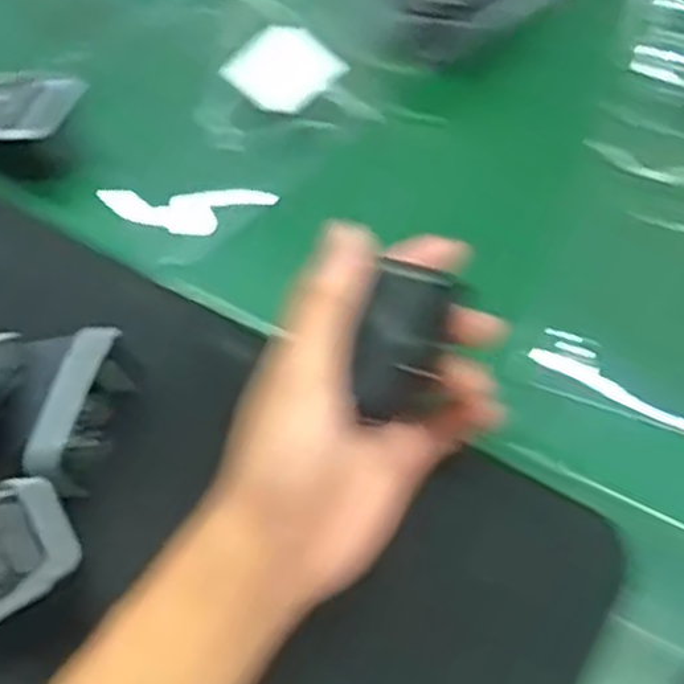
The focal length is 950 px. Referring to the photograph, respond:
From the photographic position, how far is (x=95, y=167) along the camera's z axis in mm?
548

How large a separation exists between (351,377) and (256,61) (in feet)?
0.730

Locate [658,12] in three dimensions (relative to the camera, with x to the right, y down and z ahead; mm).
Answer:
(169, -177, 535)

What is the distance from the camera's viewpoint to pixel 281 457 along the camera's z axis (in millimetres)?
350

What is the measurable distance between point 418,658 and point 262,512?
0.099 m

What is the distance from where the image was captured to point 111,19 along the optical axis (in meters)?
0.541

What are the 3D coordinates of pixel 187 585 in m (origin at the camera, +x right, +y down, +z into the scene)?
(-0.057, 0.090, 0.343)

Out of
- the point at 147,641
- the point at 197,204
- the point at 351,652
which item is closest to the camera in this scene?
the point at 147,641

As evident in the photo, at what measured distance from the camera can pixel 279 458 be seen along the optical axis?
0.350 metres

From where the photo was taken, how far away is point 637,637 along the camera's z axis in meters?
0.395

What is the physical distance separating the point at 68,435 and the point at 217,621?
104 mm

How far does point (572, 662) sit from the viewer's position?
39.3 cm

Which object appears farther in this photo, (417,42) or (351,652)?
(417,42)

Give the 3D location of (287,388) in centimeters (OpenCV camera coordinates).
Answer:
(-2.1, 1.7, 35.4)

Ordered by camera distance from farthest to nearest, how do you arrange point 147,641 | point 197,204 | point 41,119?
point 197,204
point 41,119
point 147,641

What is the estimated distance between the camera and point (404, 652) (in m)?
0.389

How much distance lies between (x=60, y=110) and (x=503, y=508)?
291 mm

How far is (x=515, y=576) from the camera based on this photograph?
1.317ft

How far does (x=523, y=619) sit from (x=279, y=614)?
0.108 m

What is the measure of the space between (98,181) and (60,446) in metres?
0.213

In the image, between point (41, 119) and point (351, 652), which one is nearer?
point (351, 652)

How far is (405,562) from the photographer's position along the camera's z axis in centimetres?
40.0

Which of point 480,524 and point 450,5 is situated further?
point 450,5
